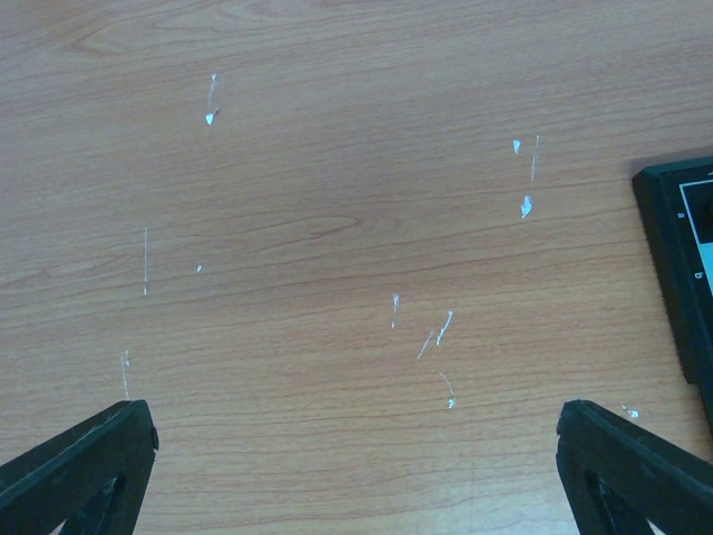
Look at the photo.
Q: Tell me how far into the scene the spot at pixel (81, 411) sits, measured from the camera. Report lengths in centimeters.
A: 27.7 centimeters
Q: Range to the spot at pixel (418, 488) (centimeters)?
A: 23.4 centimeters
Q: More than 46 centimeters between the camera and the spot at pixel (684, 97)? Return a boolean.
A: False
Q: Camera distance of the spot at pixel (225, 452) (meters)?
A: 0.256 meters
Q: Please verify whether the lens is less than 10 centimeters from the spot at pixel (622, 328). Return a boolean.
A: False
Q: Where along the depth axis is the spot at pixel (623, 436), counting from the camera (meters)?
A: 0.073 meters
